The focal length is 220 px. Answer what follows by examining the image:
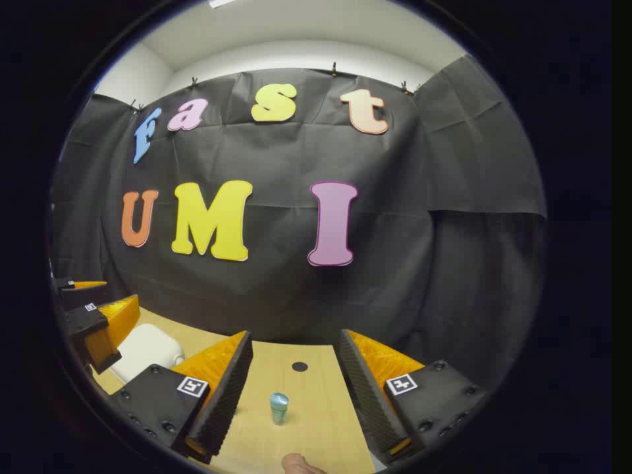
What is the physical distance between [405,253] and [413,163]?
16.66 inches

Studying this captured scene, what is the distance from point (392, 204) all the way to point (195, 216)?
734 millimetres

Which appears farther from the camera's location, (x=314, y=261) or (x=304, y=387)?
(x=314, y=261)

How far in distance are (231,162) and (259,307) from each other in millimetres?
614

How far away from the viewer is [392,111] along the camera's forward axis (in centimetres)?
76.9

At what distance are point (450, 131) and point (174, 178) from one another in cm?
117.9

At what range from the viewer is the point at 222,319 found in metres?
0.736

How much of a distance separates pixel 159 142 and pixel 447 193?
4.251ft

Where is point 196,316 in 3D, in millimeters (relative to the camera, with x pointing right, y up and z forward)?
(-496, -373, 745)

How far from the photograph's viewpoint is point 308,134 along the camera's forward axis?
72.5cm

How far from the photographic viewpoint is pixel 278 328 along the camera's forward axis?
0.737 m

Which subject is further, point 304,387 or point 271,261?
point 271,261

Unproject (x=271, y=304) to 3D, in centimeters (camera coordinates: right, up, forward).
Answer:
(-15.4, -27.0, 72.1)

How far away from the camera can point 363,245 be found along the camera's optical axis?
750mm

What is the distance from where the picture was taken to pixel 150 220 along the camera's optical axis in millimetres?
730

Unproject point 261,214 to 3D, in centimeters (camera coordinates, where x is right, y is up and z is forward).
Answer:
(-18.2, 8.7, 70.7)

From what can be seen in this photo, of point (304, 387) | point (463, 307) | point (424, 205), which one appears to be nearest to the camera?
point (304, 387)

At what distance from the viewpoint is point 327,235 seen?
0.711 meters

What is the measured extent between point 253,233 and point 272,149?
0.353 metres

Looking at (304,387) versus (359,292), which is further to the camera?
(359,292)

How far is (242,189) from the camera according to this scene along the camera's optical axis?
70.8cm

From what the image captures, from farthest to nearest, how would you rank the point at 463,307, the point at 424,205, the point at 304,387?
the point at 424,205 > the point at 463,307 > the point at 304,387

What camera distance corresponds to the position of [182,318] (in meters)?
0.743
